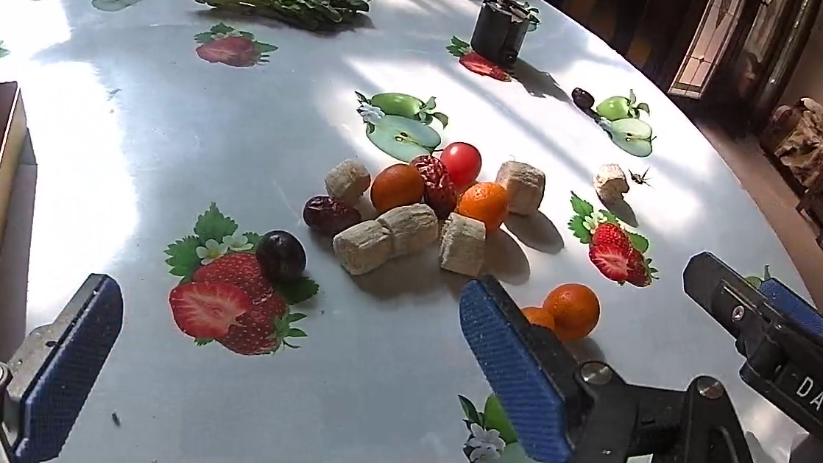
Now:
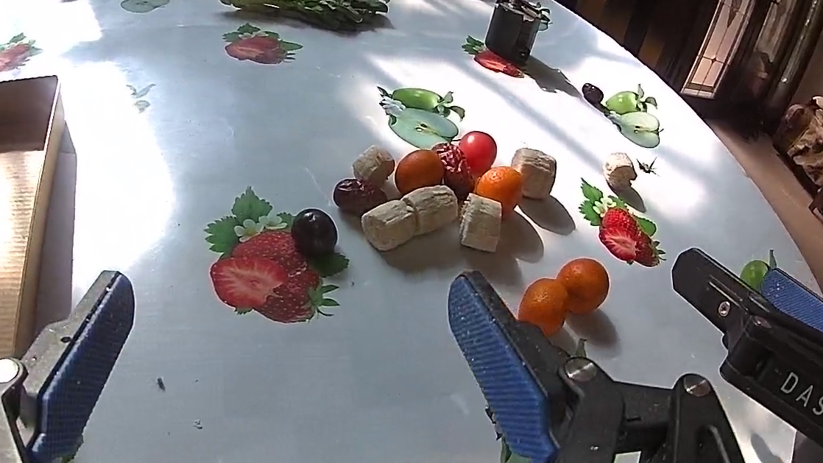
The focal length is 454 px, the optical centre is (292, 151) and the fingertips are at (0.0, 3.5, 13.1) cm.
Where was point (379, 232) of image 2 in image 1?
[352, 255]
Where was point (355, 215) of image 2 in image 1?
[327, 236]
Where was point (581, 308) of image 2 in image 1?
[569, 336]
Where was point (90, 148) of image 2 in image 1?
[51, 158]
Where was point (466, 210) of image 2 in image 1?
[447, 231]
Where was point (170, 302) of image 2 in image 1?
[127, 330]
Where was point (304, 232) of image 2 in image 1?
[270, 255]
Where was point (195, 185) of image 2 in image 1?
[158, 200]
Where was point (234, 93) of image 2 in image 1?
[203, 98]
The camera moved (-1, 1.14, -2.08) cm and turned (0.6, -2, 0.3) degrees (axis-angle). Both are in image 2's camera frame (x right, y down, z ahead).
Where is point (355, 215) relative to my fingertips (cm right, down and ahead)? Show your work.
Same point in image 1: (327, 236)
Lens distortion: small
Corrected for the turn = (327, 236) rotated by (-0.6, 2, -0.3) degrees = (344, 241)
Parallax in y = 241 - 215 = 26 px
Pixels from centre = 241 - 151 = 90 px
Depth = (focal length * move down - pixels from centre * move ahead) / parallax = (454 * 1.14 - 90 * (-2.08)) / 26 = (517.56 - (-187.2)) / 26 = 704.76 / 26 = 27.1 cm
Right of the camera ~ 3.9 cm
Down from the camera ~ 3.9 cm
From the fingertips = (right, down, depth) - fingertips = (3.9, 3.9, 27.1) - (0.0, 3.5, 13.1) = (3.9, 0.4, 14.0) cm
Between the fingers? no
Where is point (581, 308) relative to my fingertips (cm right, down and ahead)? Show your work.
Same point in image 1: (569, 336)
Lens distortion: too large to triangulate
Depth by eye ~ 21.2 cm
Right of the camera ~ 16.7 cm
Down from the camera ~ 9.1 cm
From the fingertips = (right, down, depth) - fingertips = (16.7, 9.1, 21.2) - (0.0, 3.5, 13.1) = (16.7, 5.6, 8.1) cm
Between the fingers? no
